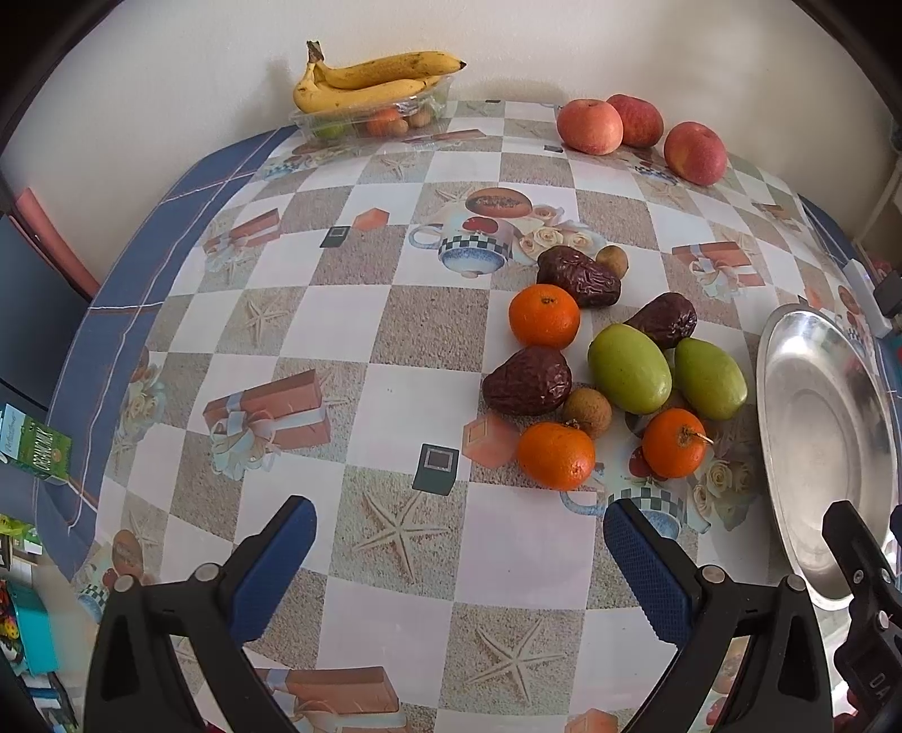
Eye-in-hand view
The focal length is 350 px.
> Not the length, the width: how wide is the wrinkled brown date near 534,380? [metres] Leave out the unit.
0.042
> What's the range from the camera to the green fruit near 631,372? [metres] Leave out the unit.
0.155
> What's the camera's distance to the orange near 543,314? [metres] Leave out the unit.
0.170
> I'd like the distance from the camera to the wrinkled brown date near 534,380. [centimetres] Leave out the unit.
15.9
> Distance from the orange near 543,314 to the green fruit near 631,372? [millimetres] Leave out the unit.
54
